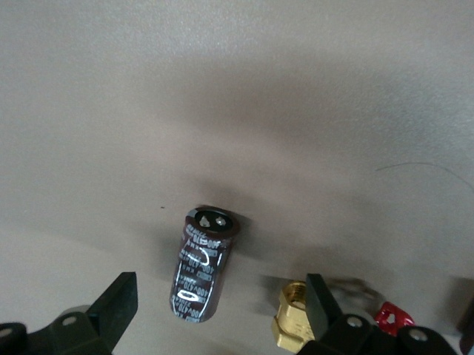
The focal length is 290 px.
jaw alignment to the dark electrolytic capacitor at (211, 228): 4 mm to the left and 39 mm up
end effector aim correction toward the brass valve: 42 mm to the right and 28 mm down
